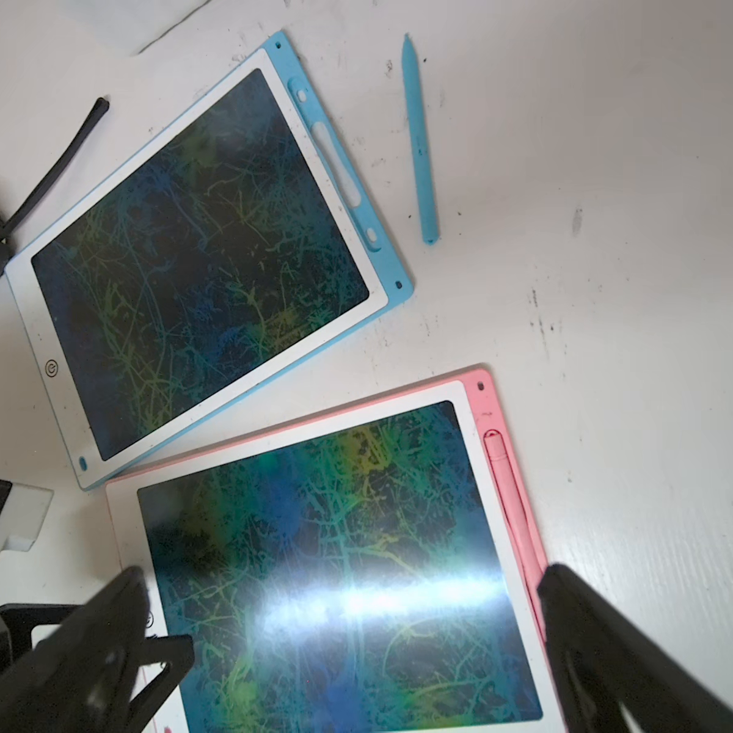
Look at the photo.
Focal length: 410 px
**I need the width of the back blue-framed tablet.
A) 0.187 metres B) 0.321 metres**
A

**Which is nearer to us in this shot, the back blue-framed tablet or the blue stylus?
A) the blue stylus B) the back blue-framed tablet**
A

